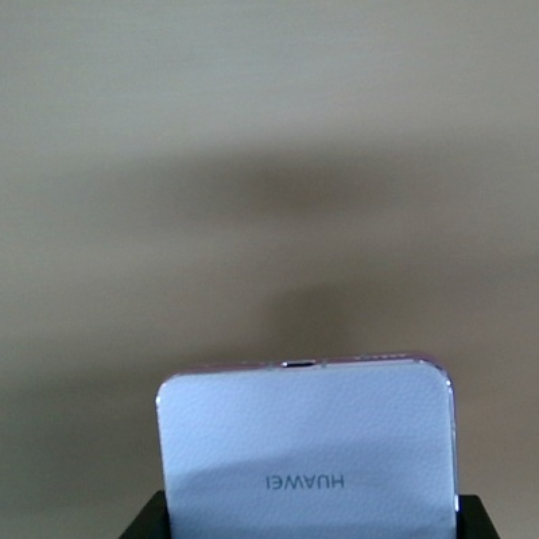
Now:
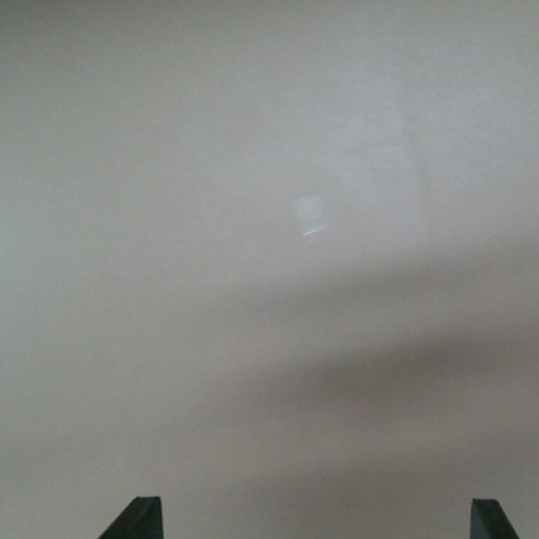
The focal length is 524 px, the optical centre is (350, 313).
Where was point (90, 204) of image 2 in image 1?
out of view
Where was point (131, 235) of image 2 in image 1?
out of view
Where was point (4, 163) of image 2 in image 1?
out of view
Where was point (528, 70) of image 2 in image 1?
out of view
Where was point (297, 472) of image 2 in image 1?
out of view
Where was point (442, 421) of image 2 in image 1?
out of view
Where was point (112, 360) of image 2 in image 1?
out of view
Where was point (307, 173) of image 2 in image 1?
out of view
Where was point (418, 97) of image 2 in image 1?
out of view
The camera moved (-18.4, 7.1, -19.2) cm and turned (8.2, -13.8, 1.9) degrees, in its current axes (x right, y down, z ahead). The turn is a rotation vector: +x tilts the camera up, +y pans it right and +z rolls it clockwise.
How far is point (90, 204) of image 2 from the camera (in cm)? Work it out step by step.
Same point in image 1: out of view, so can't triangulate
Estimated depth ≈ 45.1 cm
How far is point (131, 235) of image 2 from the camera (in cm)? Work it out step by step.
Same point in image 1: out of view, so can't triangulate
Estimated depth ≈ 45.5 cm
